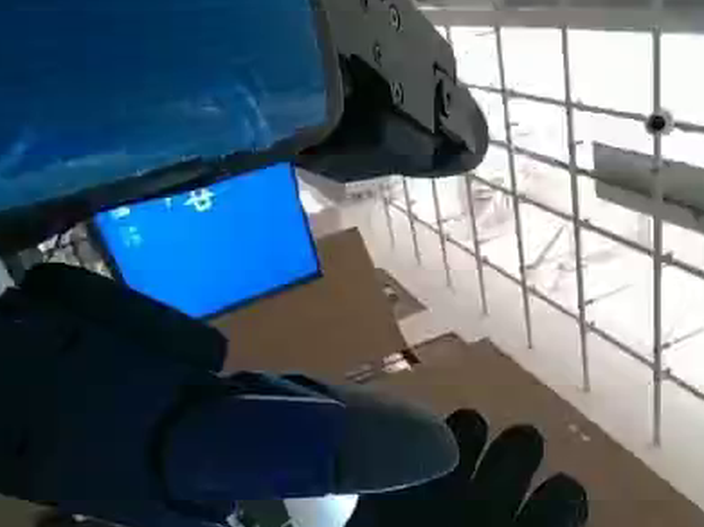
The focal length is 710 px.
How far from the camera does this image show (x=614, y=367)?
12.020ft

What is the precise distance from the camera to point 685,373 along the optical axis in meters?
3.313

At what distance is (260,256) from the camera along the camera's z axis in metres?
1.347

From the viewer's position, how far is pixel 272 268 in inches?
53.65

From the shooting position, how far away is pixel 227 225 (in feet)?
4.302

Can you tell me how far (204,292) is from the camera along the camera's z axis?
1.334 m
